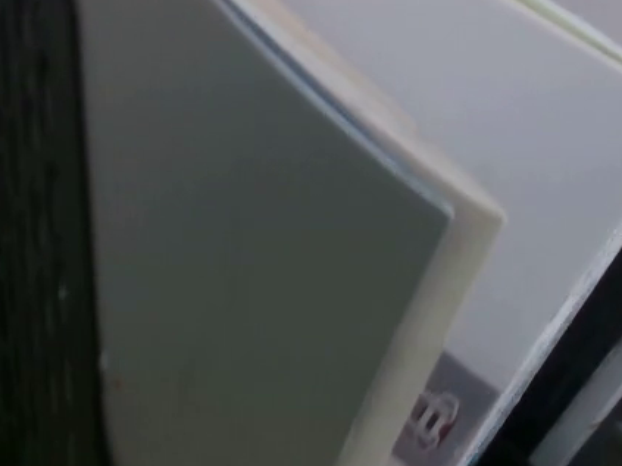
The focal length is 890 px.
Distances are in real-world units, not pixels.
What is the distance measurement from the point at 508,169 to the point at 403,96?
4.2cm

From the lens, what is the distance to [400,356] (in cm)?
17.4

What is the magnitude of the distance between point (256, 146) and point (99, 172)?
0.287 feet

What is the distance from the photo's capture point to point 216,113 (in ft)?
0.679

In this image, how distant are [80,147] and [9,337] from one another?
12.9cm

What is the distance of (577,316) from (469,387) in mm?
89

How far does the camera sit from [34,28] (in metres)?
0.282

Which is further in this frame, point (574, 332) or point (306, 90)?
point (574, 332)

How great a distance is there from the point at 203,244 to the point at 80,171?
0.070m

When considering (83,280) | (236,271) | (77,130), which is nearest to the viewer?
(236,271)

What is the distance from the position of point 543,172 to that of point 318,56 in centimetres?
10.5

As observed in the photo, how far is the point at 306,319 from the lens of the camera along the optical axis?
0.198 meters

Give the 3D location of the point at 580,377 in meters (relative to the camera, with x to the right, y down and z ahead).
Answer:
(0.114, 0.061, 0.378)

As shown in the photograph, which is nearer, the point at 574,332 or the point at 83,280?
the point at 83,280

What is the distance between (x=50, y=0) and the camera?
26.6 centimetres

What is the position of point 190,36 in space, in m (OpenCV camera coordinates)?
(-0.028, -0.045, 0.208)

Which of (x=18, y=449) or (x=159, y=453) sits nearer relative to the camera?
(x=159, y=453)

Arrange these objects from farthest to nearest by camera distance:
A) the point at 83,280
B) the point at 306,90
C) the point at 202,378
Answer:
1. the point at 83,280
2. the point at 202,378
3. the point at 306,90

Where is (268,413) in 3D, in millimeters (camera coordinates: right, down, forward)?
(-11, 45, 223)

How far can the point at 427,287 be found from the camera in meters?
0.164

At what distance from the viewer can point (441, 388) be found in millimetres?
304

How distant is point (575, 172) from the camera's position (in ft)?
0.848

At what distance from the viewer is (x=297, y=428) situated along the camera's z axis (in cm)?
21.3
